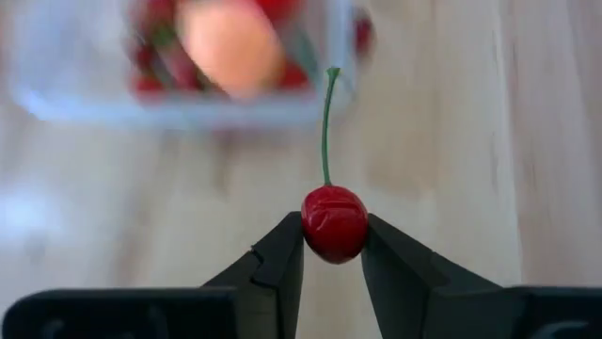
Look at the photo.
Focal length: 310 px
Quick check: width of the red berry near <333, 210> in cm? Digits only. 2.0
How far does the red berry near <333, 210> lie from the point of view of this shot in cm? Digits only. 9.2
